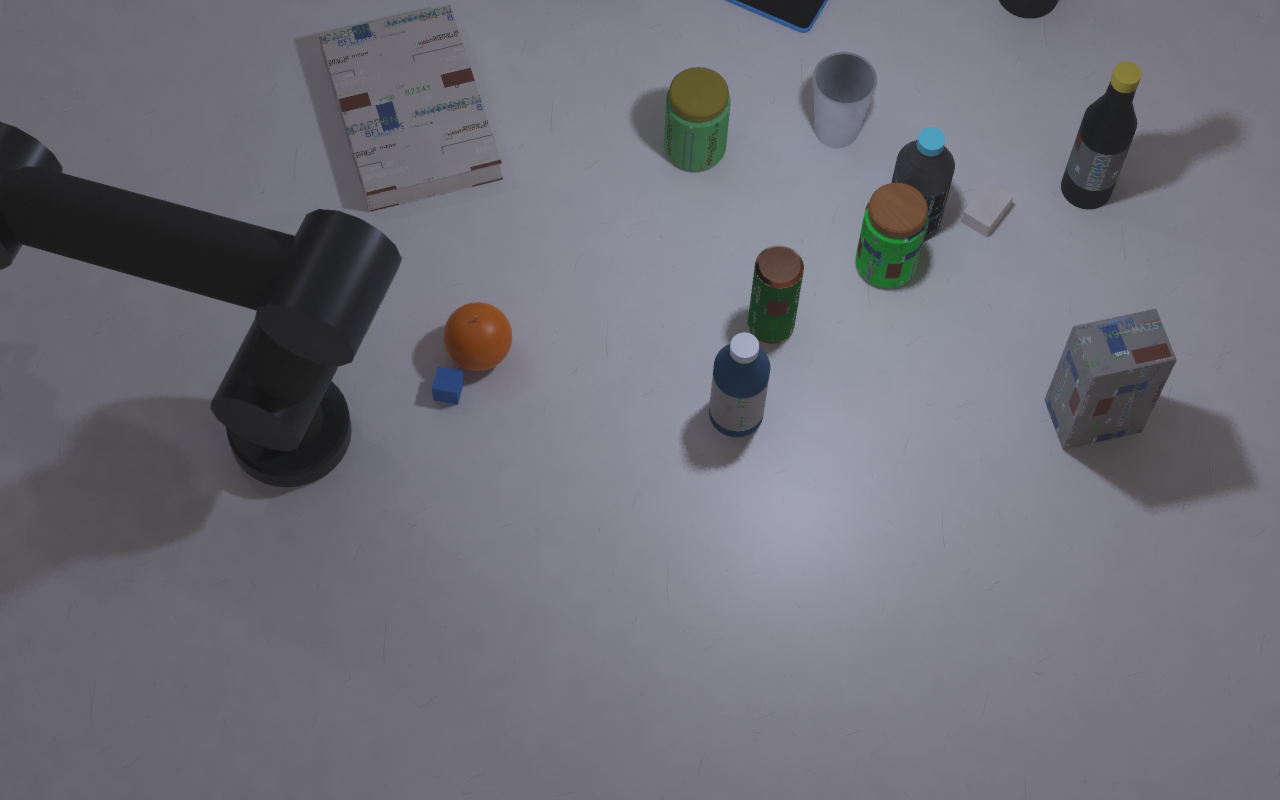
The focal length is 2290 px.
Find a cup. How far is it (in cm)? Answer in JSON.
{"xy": [841, 97], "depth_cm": 269.1}
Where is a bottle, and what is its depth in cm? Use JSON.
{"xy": [739, 386], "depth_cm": 241.9}
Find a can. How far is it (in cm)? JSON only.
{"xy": [775, 294], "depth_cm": 247.0}
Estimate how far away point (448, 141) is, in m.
2.646
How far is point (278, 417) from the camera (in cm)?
233.6
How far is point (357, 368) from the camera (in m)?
2.549
